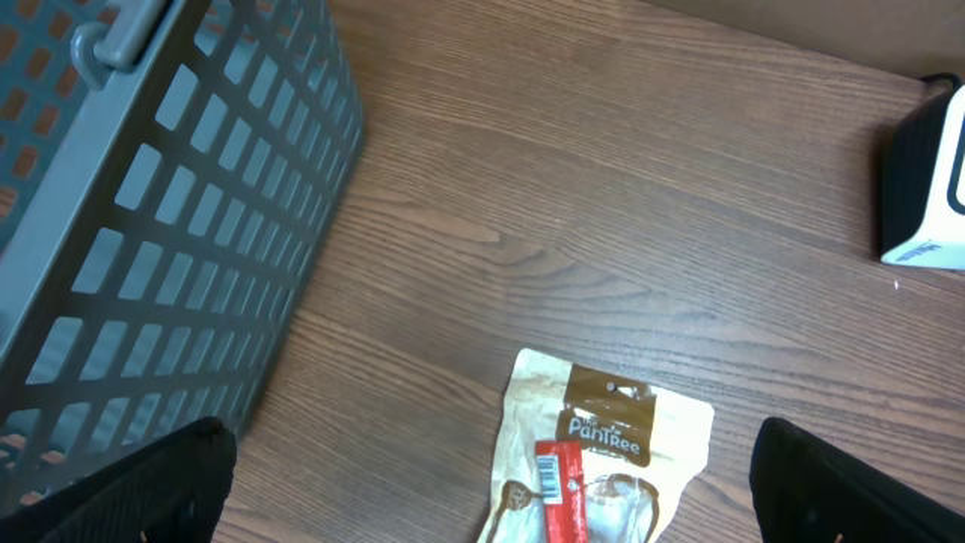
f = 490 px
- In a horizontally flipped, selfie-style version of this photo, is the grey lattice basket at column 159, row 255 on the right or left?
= right
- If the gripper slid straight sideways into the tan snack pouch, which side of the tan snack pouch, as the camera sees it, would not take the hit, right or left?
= right
